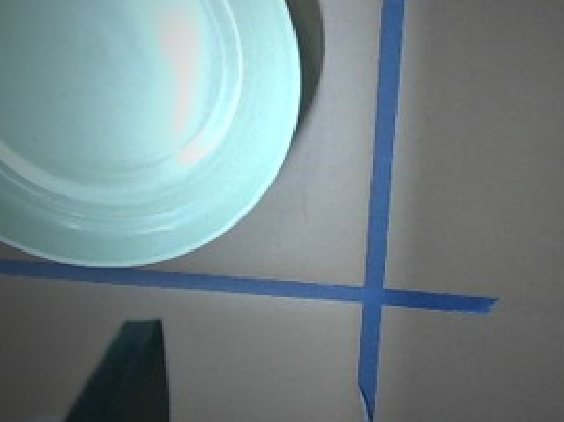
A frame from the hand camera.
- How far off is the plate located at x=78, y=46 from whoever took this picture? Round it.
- 38 centimeters
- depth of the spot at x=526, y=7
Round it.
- 35 centimeters
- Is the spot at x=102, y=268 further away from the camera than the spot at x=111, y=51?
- Yes
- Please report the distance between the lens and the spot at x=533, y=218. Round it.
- 39 centimeters
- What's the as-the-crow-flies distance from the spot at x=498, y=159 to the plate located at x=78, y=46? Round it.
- 20 centimeters
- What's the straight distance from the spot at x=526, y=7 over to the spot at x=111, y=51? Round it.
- 19 centimeters
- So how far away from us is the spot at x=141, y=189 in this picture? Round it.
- 41 centimeters
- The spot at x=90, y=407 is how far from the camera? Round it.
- 12 centimeters
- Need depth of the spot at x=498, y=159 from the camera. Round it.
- 38 centimeters
